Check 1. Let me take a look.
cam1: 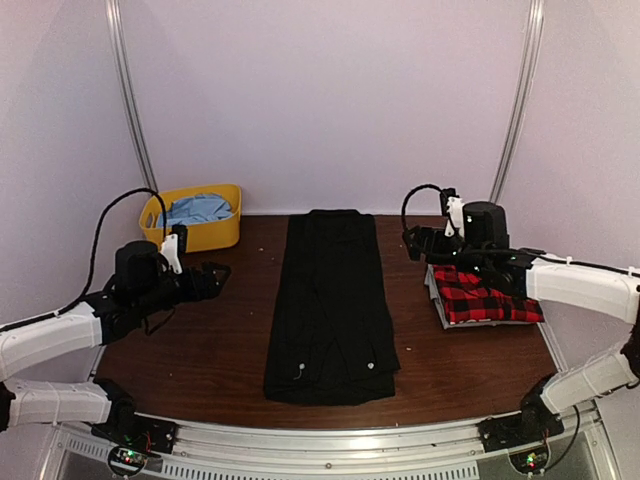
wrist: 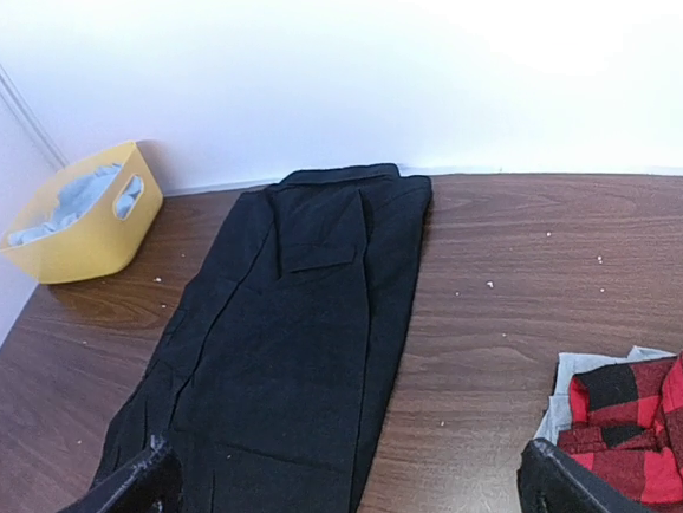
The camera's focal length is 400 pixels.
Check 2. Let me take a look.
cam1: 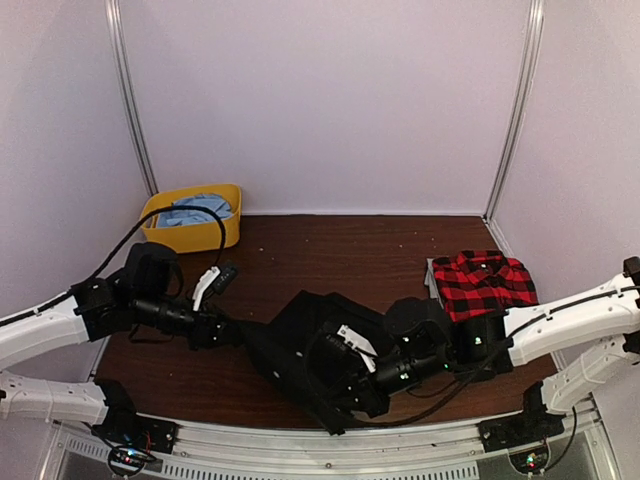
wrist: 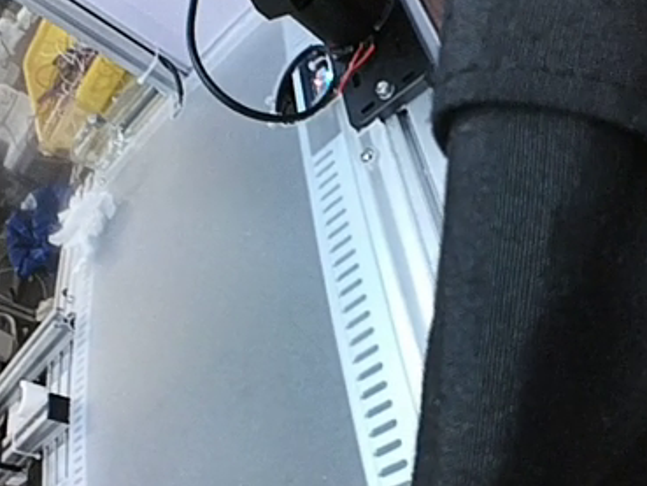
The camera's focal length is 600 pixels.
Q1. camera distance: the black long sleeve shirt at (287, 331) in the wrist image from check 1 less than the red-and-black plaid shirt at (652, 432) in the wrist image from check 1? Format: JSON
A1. {"result": false}

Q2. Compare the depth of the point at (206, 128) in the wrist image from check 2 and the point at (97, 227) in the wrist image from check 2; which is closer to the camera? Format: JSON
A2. {"result": "point at (206, 128) in the wrist image from check 2"}

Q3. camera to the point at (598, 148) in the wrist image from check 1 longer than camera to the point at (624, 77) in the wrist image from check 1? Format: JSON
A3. {"result": true}

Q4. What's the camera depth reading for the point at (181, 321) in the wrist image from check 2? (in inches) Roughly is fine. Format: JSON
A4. {"result_in": 19}

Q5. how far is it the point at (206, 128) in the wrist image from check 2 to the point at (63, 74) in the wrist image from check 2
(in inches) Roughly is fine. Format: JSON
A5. {"result_in": 17}

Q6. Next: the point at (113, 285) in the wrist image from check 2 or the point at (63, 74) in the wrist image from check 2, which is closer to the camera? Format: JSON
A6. {"result": "point at (113, 285) in the wrist image from check 2"}

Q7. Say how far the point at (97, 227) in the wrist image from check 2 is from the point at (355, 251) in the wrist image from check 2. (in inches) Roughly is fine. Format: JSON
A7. {"result_in": 17}

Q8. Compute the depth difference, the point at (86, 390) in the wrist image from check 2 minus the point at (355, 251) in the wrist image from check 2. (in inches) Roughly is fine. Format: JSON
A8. {"result_in": 8}

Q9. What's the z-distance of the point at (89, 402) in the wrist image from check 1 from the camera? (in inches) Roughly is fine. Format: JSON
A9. {"result_in": 15}

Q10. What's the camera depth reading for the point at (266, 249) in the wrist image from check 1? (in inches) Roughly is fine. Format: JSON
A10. {"result_in": 18}

